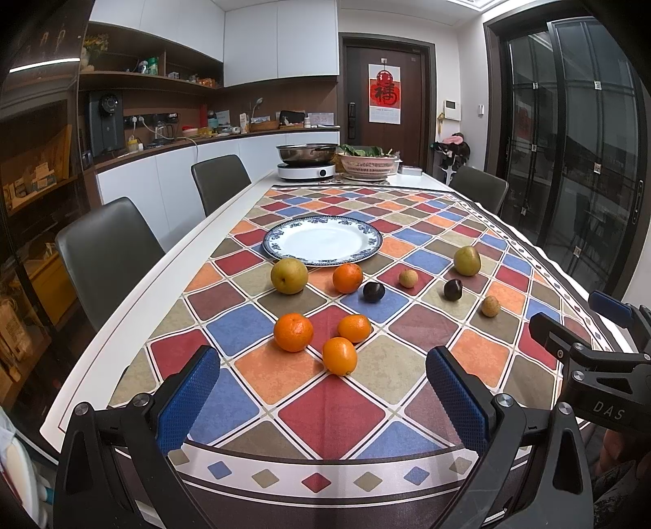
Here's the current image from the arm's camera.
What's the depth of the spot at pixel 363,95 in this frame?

Approximately 203.1 cm.

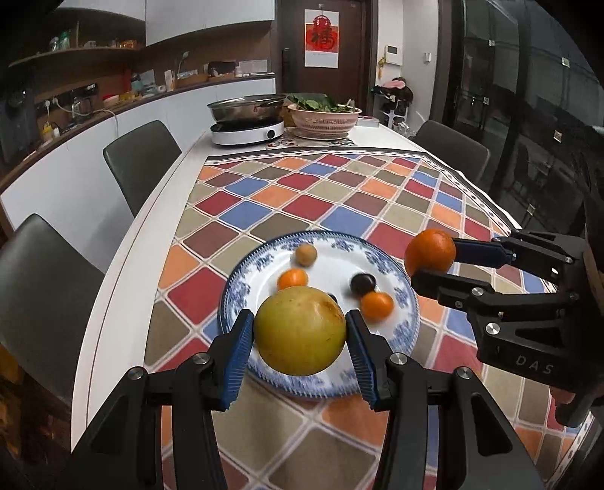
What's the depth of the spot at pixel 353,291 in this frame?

Approximately 25.0 cm.

